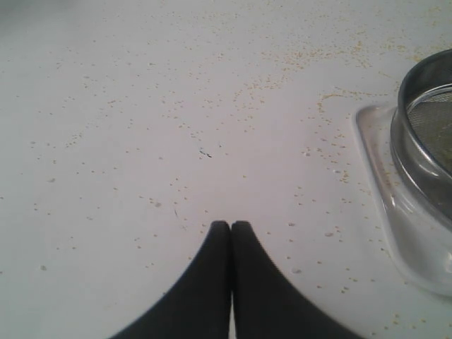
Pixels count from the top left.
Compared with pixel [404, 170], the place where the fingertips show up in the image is lower.
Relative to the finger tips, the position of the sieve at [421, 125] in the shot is higher.
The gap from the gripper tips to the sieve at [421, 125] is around 28.3 centimeters.
